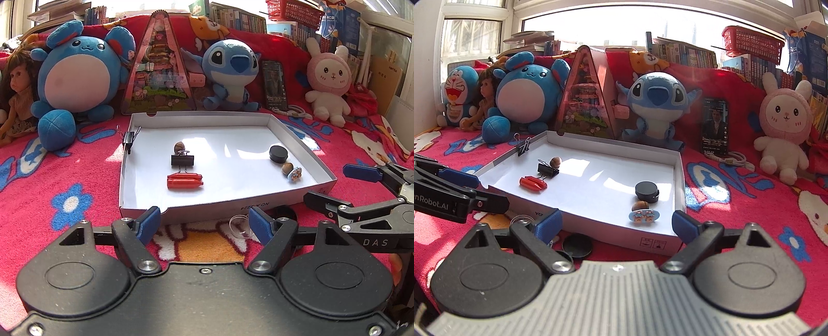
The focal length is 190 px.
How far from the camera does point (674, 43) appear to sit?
0.504 meters

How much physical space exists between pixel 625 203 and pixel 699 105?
373 millimetres

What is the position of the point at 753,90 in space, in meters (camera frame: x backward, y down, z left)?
(-0.423, -0.213, -0.385)

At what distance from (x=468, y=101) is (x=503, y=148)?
36.8 centimetres

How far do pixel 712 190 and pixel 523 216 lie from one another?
0.301m

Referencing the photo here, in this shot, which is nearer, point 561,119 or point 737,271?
point 737,271

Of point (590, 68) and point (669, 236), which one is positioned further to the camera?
point (590, 68)

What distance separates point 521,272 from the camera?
4.8 cm

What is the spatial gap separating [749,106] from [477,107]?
0.907m

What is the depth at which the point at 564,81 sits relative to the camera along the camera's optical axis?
48.3cm

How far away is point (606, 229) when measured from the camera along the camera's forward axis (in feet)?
0.633

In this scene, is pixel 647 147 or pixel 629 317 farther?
pixel 647 147

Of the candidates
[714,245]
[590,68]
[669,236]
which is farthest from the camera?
[590,68]

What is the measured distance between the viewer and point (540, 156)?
1.209 ft

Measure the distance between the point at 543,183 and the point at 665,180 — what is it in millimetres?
204

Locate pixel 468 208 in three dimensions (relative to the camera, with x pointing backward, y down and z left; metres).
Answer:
(-0.114, 0.034, 0.116)

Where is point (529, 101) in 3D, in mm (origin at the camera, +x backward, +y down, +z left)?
(-457, -169, 237)

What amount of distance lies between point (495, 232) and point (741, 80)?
23.30 inches

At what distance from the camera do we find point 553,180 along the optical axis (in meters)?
0.302

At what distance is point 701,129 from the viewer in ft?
1.592

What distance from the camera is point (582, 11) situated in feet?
2.179

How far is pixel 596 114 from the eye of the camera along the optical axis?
0.480 meters

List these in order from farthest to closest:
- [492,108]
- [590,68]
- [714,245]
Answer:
[492,108]
[590,68]
[714,245]
